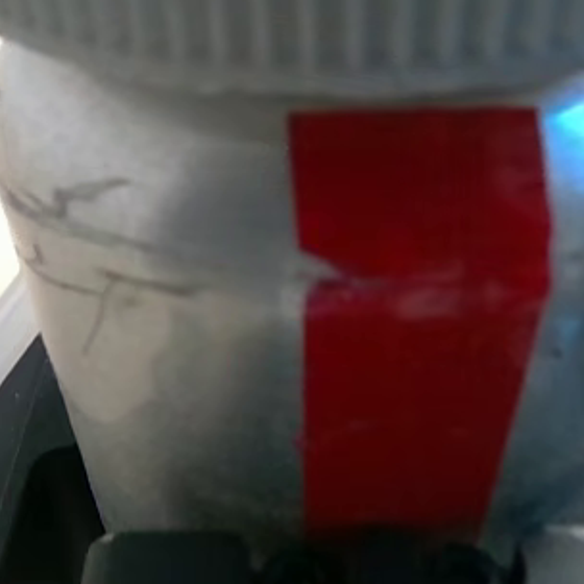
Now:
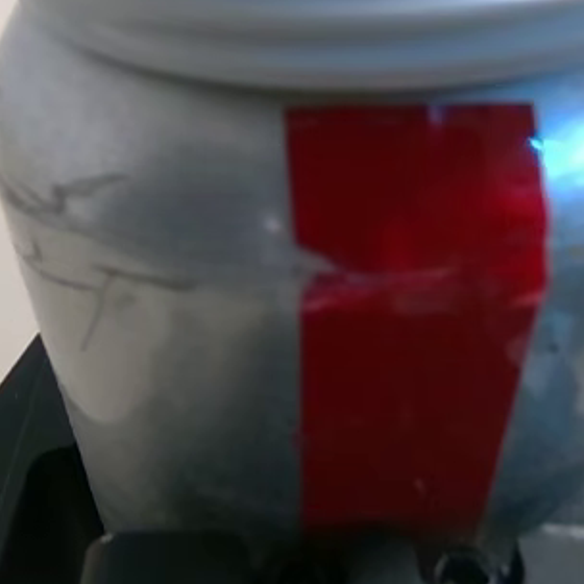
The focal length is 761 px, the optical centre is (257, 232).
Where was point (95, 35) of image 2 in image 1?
moved
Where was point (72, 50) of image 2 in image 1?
moved
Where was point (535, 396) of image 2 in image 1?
on the gripper
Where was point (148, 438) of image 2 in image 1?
on the gripper
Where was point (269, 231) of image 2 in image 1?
moved
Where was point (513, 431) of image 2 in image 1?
on the gripper
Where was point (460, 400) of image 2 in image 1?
on the gripper
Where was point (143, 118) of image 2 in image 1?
moved
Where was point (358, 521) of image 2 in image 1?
on the gripper
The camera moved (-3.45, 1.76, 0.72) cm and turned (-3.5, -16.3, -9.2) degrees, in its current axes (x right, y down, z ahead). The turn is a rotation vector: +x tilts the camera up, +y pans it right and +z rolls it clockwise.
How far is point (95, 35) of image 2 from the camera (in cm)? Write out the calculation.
Match in image 1: it moved, so can't triangulate
Estimated depth ~ 5.6 cm
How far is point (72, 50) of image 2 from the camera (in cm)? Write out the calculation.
Match in image 1: it moved, so can't triangulate
Estimated depth ~ 5.9 cm
